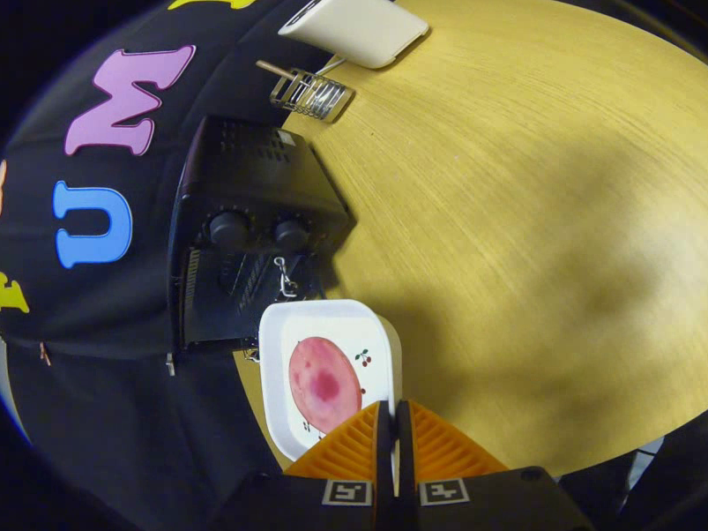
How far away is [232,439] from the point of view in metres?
0.749

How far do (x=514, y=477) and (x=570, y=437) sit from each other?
16.2cm

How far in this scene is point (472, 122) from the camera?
0.211 meters

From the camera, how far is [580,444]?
0.124 meters

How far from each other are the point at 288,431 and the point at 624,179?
0.356m

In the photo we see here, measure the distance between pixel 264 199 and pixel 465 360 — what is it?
0.239m

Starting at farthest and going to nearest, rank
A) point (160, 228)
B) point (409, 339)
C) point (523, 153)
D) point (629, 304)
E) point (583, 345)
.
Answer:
1. point (160, 228)
2. point (409, 339)
3. point (523, 153)
4. point (583, 345)
5. point (629, 304)

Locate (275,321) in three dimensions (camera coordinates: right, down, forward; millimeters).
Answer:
(-72, 56, 249)

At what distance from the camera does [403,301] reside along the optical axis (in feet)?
0.901

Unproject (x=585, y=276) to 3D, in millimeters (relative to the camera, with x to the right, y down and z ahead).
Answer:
(150, 5, 145)

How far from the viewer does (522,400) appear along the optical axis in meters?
0.172

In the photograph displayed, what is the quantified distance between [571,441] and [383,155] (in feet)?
1.184

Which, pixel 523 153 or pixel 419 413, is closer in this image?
pixel 419 413

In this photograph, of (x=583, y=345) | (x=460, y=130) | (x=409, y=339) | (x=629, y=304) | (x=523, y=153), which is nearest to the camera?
(x=629, y=304)

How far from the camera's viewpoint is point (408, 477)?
0.068 m

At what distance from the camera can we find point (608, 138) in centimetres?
12.1

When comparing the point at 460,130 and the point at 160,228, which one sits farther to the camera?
the point at 160,228

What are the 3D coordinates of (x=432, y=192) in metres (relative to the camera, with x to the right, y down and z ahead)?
(0.068, -0.076, 0.246)

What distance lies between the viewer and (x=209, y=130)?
0.299 metres

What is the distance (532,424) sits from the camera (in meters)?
0.160

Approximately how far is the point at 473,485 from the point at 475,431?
0.626 feet

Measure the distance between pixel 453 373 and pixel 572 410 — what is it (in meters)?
0.112

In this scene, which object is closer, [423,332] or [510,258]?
[510,258]
